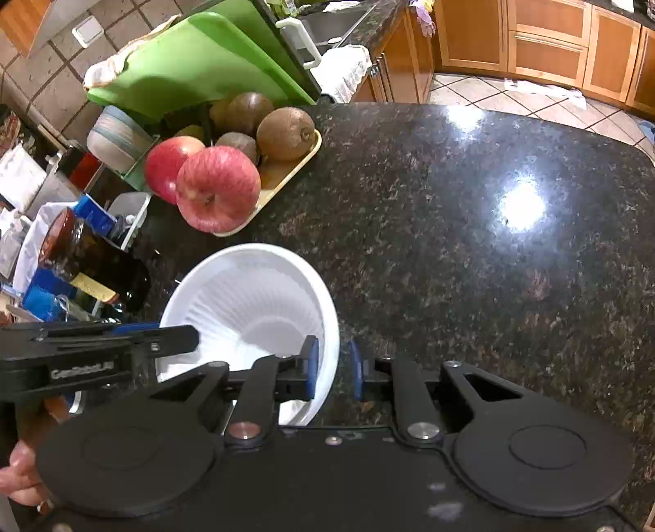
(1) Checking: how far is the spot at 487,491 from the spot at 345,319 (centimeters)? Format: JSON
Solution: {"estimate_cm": 18.3}
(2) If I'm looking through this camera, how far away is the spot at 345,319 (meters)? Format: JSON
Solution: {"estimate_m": 0.218}
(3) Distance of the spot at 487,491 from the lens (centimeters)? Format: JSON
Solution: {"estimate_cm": 3.6}
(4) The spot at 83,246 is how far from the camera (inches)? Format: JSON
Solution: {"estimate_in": 8.5}
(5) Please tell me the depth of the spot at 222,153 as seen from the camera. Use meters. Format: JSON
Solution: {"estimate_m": 0.232}
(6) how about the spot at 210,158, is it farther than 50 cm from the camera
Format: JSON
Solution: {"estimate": false}
